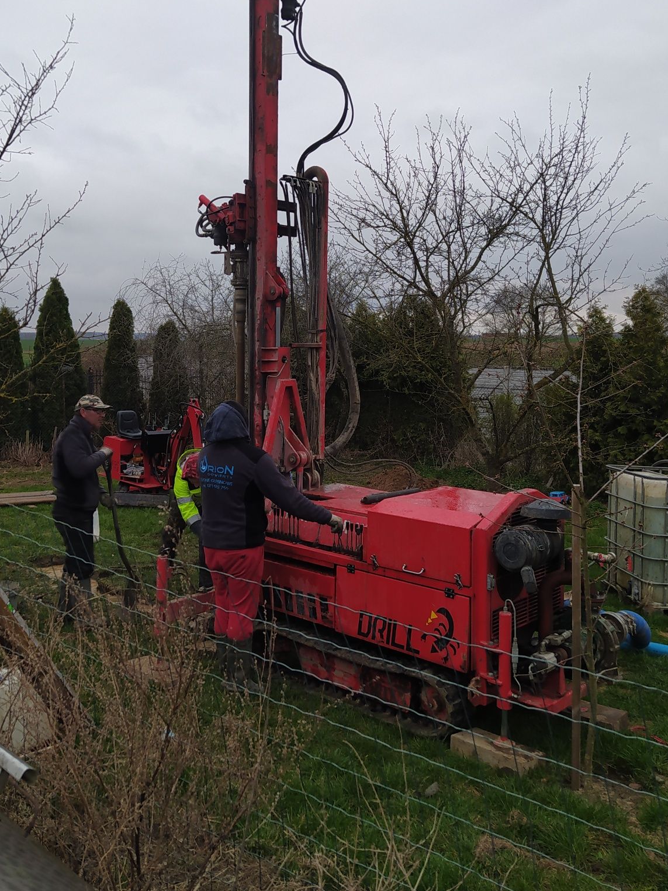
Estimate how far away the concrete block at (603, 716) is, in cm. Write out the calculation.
Edge pixels: (581, 710), (629, 723)
Real size ≈ 28.2 cm
Size in the image = √((629 − 581)² + (723 − 710)²) = 50 px
Focal length ≈ 800 px
Distance from the camera = focal length × real size / size in the image = 800 × 28.2 / 50 = 451.2 cm
